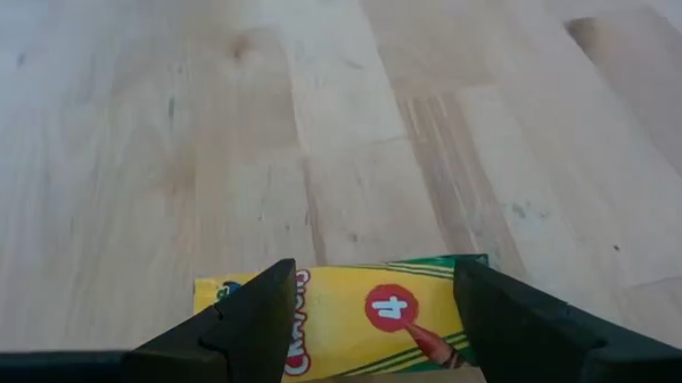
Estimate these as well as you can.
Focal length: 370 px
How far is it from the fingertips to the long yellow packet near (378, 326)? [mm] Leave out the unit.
16
